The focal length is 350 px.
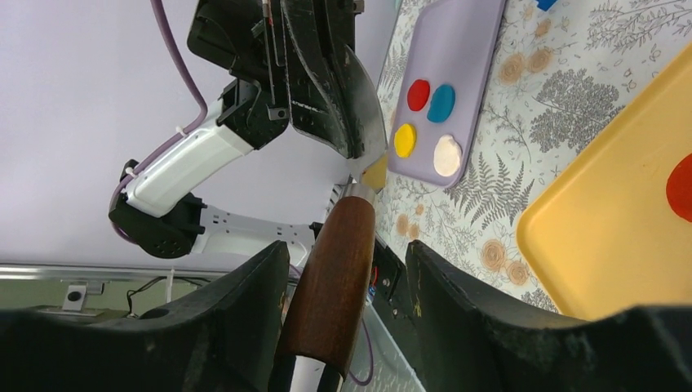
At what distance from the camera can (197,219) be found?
0.515 m

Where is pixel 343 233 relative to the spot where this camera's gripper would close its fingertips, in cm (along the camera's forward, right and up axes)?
(0.8, -0.2, 0.3)

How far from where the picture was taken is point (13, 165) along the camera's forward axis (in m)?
0.702

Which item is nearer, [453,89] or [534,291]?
[534,291]

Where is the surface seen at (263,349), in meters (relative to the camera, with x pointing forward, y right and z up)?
(0.105, -0.026, -0.044)

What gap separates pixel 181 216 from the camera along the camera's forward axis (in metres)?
0.496

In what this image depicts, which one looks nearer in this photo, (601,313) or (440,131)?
(601,313)

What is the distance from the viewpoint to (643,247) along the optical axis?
292 mm

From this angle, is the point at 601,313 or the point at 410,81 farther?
the point at 410,81

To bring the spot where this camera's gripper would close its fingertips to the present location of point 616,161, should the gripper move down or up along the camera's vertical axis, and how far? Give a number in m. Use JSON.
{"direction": "up", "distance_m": 0.054}

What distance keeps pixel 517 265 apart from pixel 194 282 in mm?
808

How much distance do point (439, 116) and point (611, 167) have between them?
0.917ft

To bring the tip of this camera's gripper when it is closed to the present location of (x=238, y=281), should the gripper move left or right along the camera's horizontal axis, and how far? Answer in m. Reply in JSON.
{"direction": "left", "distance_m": 0.029}

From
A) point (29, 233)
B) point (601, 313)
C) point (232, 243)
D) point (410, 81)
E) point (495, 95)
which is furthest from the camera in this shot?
point (29, 233)

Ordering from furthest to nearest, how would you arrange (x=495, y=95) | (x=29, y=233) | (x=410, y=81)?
(x=29, y=233) > (x=410, y=81) > (x=495, y=95)

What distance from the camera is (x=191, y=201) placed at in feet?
1.696

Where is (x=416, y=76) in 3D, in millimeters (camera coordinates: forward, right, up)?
(647, 123, 227)

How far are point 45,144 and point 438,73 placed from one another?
2.551 feet

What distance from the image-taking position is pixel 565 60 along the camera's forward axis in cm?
38.2

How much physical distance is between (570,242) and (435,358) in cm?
31.7

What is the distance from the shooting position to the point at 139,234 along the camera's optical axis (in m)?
0.464

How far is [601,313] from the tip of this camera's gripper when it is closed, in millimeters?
295

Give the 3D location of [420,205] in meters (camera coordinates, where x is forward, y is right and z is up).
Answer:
(0.594, 0.120, -0.009)

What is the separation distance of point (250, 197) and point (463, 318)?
867mm

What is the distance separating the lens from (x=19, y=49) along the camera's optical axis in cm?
63.5

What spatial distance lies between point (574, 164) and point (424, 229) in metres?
0.262

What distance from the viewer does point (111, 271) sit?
84.7 centimetres
